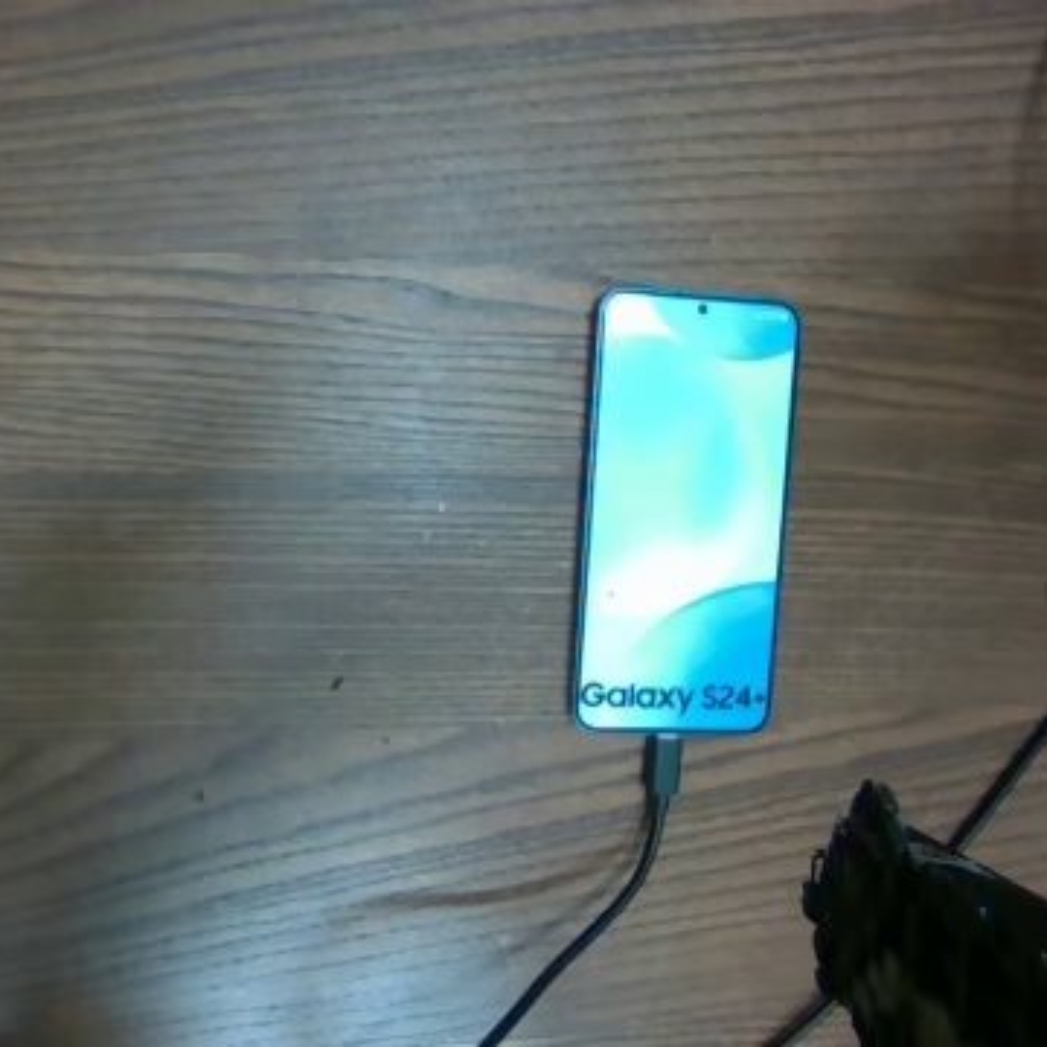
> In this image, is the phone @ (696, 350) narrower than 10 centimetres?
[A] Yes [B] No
[A]
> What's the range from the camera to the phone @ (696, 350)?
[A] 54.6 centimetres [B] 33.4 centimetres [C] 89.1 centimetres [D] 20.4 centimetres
[B]
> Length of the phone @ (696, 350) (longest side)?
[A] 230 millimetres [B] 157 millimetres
[B]
